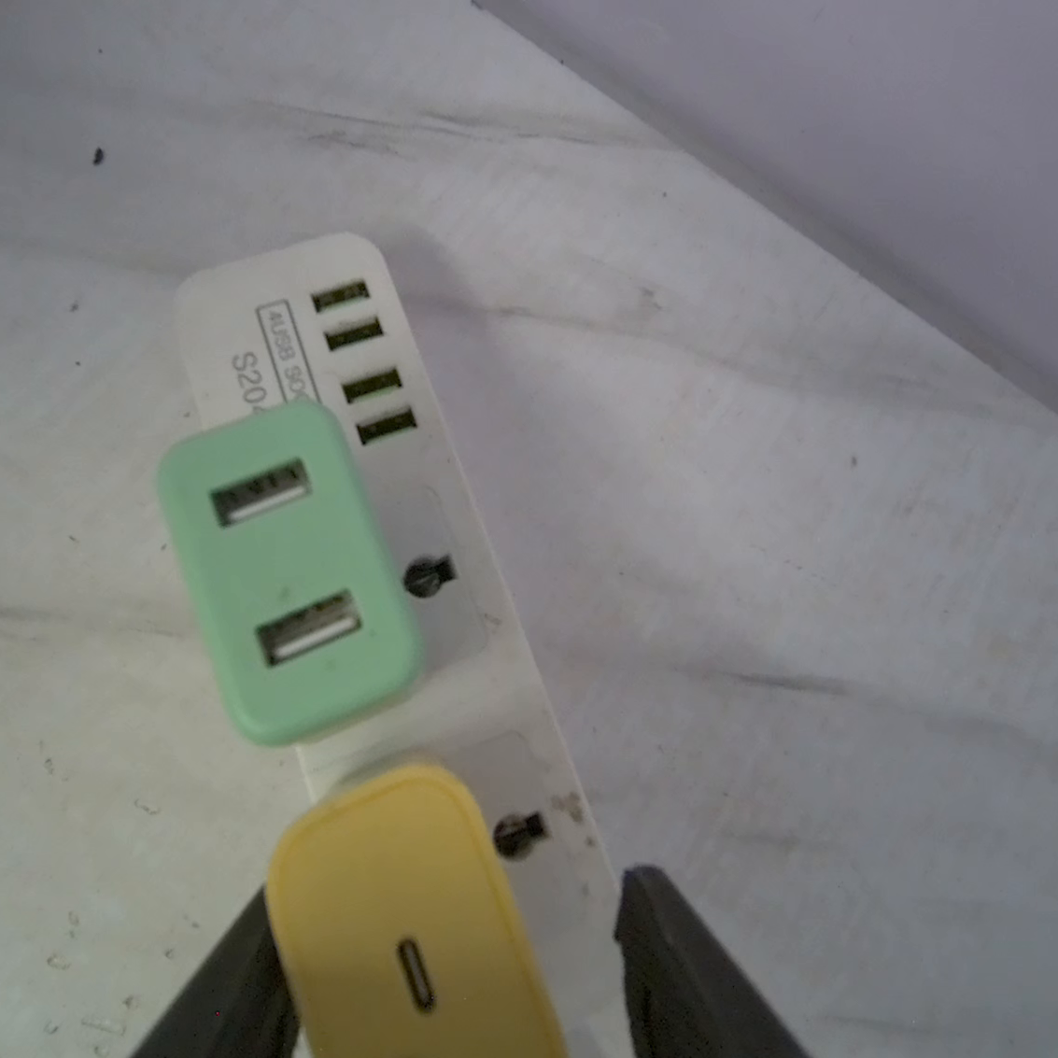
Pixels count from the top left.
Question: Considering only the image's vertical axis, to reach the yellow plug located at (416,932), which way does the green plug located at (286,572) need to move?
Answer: down

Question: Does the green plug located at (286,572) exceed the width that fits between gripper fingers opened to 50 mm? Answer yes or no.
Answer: No.

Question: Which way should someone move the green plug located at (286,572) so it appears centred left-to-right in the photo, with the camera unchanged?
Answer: right

